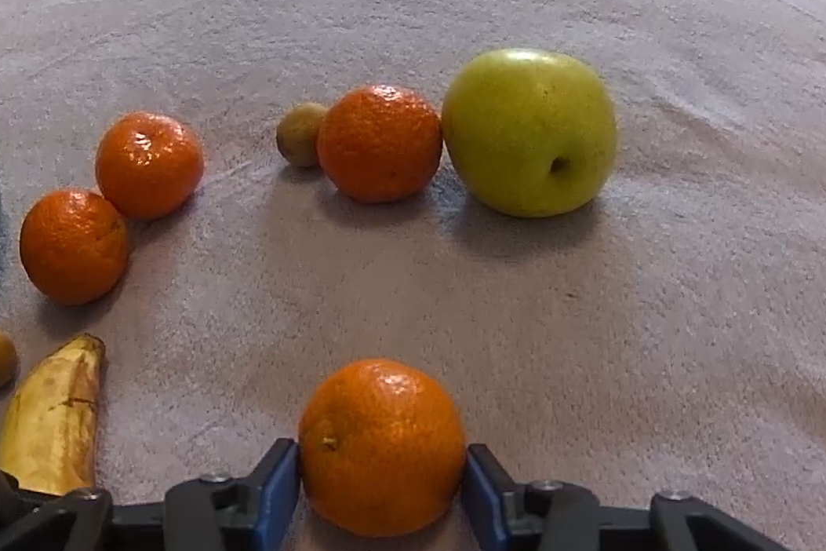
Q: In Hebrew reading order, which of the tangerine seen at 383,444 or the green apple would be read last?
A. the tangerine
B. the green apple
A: A
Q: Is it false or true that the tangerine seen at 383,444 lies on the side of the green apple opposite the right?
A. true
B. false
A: A
